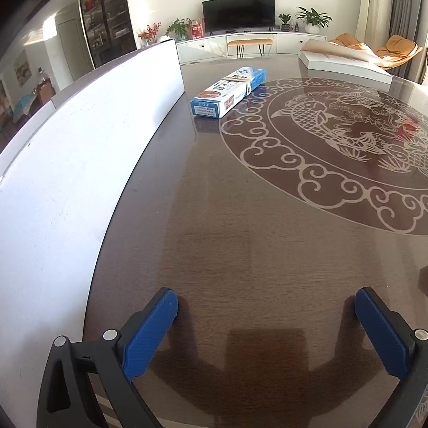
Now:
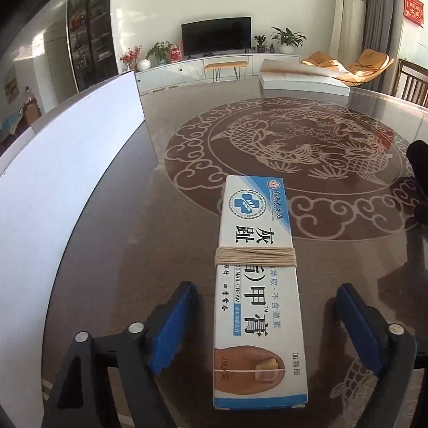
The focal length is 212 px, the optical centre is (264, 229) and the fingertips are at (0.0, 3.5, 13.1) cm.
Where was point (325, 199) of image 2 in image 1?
[397, 192]
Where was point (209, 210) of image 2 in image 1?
[290, 193]
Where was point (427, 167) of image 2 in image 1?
out of view
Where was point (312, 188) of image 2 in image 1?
[384, 179]
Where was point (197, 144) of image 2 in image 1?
[257, 120]
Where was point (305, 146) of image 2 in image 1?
[368, 134]
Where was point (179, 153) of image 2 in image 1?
[239, 128]
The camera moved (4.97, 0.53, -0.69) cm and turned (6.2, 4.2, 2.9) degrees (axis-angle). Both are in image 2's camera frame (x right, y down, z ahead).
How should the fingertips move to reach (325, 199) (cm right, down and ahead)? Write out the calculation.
Match in image 1: (397, 192)
Lens distortion: too large to triangulate
Estimated depth ≈ 17.2 cm
Right of the camera ≈ 5.2 cm
Down from the camera ≈ -2.5 cm
From the fingertips = (right, down, depth) - fingertips = (5.2, -2.5, 17.2) - (0.0, 3.5, 13.1) = (5.2, -6.0, 4.1) cm
Between the fingers? no
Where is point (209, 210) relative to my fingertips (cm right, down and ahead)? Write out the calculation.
Match in image 1: (290, 193)
Lens distortion: small
Without the rotation = (290, 193) rotated by (-6.2, -4.2, -2.9) degrees = (273, 216)
Parallax in x = 273 - 209 = 64 px
Pixels from centre = 273 - 264 = 9 px
Depth = (focal length × move right - pixels from centre × move ahead) / parallax = (212 × 4.97 - 9 × (-0.69)) / 64 = (1053.64 - (-6.21)) / 64 = 1059.85 / 64 = 16.6 cm
Right of the camera = (x - centre x) × depth / focal length = (209 - 264) × 16.6 / 212 = -4.3 cm
Down from the camera = (y - centre y) × depth / focal length = (210 - 229) × 16.6 / 212 = -1.5 cm
From the fingertips = (right, down, depth) - fingertips = (-4.3, -1.5, 16.6) - (0.0, 3.5, 13.1) = (-4.3, -5.0, 3.5) cm
Between the fingers? no
